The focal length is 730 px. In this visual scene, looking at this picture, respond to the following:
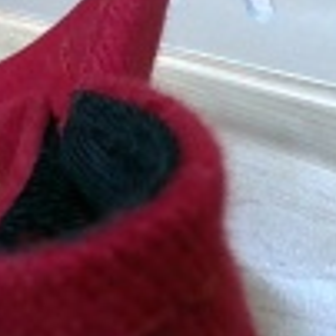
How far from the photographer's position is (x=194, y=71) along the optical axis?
0.29m

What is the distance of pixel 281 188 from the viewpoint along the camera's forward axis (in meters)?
0.24

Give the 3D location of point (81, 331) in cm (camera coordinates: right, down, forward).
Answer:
(-0.6, 1.1, 4.9)

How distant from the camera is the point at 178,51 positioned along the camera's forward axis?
11.73 inches

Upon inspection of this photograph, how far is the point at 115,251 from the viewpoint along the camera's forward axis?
0.05 metres

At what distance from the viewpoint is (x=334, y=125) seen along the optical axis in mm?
253

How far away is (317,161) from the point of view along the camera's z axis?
0.802 ft

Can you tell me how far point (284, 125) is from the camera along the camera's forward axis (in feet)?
0.85

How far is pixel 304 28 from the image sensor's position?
24.9cm

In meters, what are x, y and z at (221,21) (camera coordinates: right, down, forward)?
(0.017, -0.051, 0.271)

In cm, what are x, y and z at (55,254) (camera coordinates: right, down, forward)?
(-0.8, 0.6, 4.9)

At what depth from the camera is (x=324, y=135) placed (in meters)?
0.25
